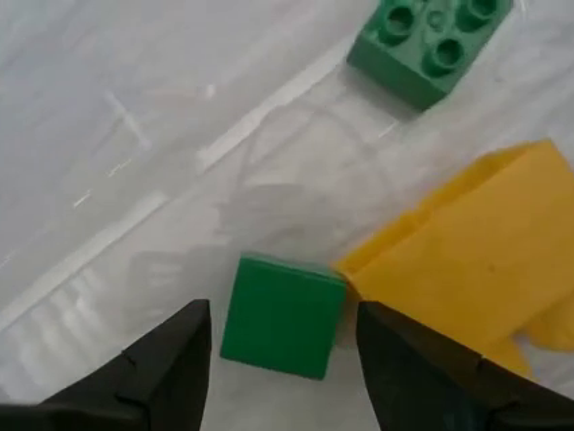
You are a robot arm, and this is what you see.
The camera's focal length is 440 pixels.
Does the green four-stud brick seen at (427, 41) have to move left or right to be centred horizontally in the picture?

Left

Ignoring horizontal offset, is the green four-stud brick seen at (427, 41) down or up from the small green cube block seen at (284, 318) in the frame?

Up

How should the small green cube block seen at (284, 318) be displaced, using the camera's left/right, up/down and forward/back directions, so that it sits where the yellow block seen at (497, 256) is?

5.3 centimeters right, 1.7 centimeters up and 0.9 centimeters back

Is the measured width of the small green cube block seen at (284, 318) above 7.2 centimeters?

Nope

